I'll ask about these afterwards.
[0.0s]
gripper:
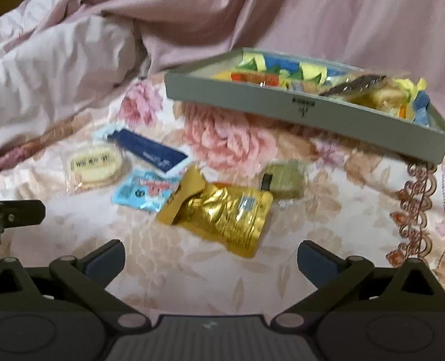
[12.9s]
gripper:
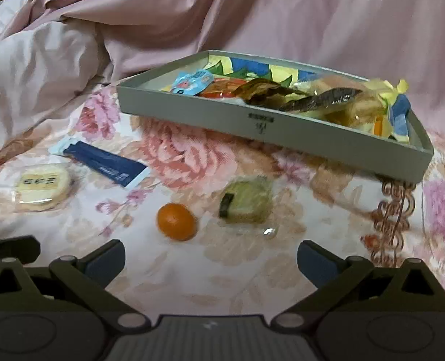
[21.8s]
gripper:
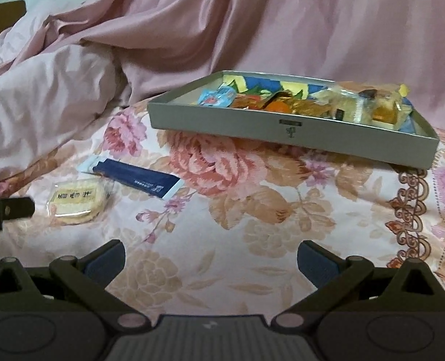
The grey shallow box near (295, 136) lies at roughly 10.5 in from the camera.
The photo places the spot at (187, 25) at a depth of 18.2 in.
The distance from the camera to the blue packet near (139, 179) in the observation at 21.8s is 13.5 in.
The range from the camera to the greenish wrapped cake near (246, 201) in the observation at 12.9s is 9.8 in.
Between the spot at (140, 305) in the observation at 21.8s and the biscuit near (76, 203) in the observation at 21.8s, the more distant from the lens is the biscuit near (76, 203) in the observation at 21.8s.
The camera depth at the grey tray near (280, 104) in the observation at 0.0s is 10.6 in.
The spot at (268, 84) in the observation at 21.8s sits 19.2 in from the camera.
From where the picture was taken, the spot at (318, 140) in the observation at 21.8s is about 10.2 in away.
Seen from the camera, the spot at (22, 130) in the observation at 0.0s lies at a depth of 12.9 in.
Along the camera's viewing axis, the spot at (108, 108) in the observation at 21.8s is 20.5 in out.
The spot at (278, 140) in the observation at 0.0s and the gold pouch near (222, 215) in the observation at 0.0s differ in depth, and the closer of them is the gold pouch near (222, 215) in the observation at 0.0s.
